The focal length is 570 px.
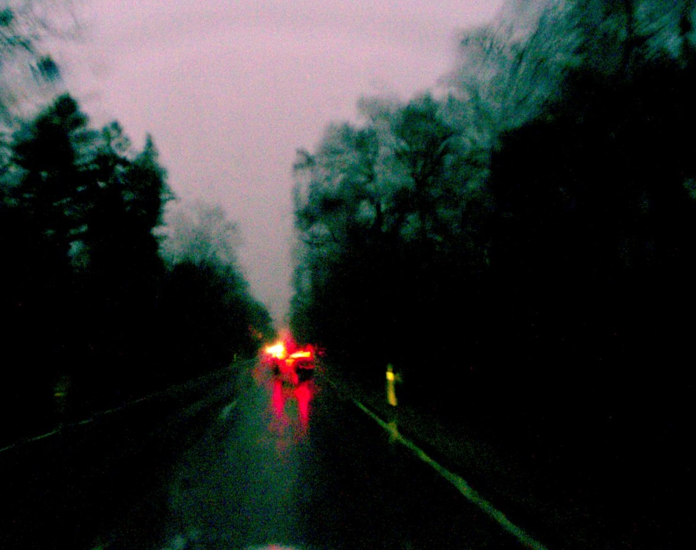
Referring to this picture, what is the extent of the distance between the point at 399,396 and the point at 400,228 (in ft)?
85.5

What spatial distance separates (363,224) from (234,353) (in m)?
27.2

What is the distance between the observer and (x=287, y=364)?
89.5 ft

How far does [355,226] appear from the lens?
4185 centimetres

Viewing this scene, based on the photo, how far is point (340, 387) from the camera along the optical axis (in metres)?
20.4

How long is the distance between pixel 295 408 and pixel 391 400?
1351 cm

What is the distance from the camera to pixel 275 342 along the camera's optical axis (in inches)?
1078

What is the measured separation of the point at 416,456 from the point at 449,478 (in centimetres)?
145

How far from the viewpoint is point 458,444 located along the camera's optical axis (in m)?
8.99

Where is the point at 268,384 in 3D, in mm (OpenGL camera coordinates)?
(-3850, -5270, -26978)

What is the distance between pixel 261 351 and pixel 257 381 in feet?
4.82

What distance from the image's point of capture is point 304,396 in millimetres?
27114

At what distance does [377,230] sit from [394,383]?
2652 cm

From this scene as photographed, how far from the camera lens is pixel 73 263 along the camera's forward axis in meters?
32.9

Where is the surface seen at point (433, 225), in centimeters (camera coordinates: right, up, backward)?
(482, 271, -3403)

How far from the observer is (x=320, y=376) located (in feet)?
90.4

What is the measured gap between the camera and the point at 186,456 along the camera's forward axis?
7412 mm

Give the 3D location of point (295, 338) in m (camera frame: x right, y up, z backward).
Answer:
(-2.60, -3.09, -27.56)
